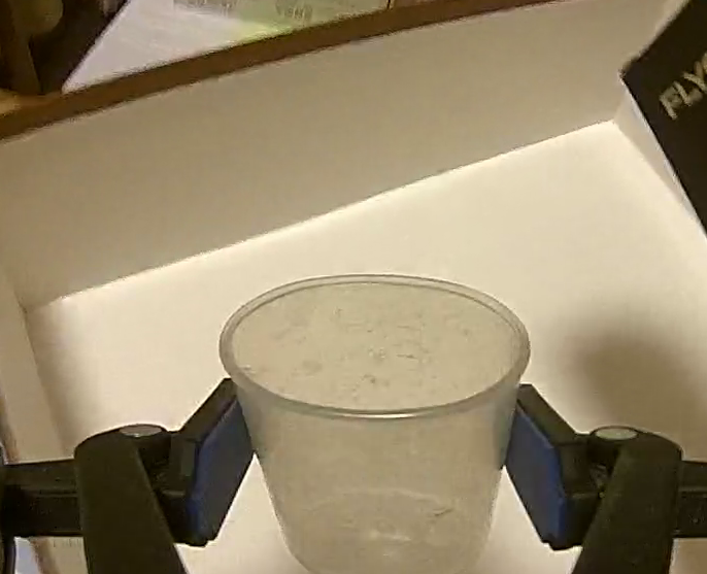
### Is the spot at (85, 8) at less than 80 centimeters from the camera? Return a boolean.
false

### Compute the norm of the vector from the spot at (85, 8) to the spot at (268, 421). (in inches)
63.2 inches

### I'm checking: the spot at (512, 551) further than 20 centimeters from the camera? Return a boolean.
true

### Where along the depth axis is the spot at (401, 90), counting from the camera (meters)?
0.312 meters

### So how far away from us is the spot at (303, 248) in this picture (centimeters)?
35.1 centimeters

